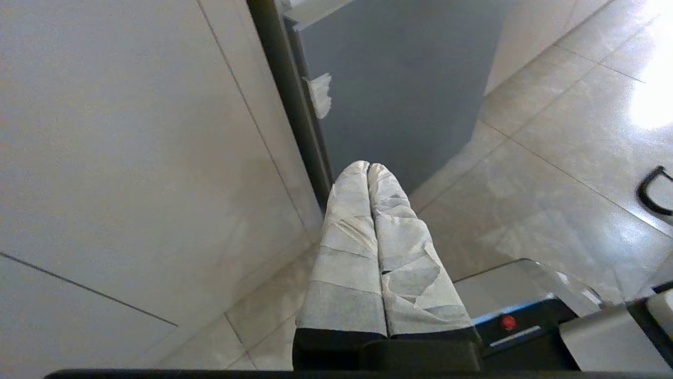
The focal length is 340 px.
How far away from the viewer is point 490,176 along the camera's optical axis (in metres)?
1.230

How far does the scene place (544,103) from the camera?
52.93 inches

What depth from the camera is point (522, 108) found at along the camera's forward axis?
1.346m

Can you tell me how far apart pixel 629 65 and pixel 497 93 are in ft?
1.862

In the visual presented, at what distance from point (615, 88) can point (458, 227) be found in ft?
2.976

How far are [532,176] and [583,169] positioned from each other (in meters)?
0.178

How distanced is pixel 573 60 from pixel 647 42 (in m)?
0.326

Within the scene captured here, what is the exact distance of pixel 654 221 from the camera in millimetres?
1087

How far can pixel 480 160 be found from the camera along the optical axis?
1.264 meters

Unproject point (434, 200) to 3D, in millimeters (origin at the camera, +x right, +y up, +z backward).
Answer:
(359, -22, -1211)

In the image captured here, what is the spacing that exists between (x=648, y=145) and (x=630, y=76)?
343 mm

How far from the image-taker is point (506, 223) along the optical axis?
3.750 feet

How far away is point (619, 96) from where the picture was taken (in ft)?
4.336

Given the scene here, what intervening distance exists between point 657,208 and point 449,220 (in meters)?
0.665

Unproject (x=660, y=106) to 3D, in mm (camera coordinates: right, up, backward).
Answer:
(1258, 339, -1282)

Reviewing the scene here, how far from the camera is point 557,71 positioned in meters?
1.406

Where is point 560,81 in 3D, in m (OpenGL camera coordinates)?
(0.941, 0.465, -1.383)

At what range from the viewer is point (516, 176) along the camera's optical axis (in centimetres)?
121.8
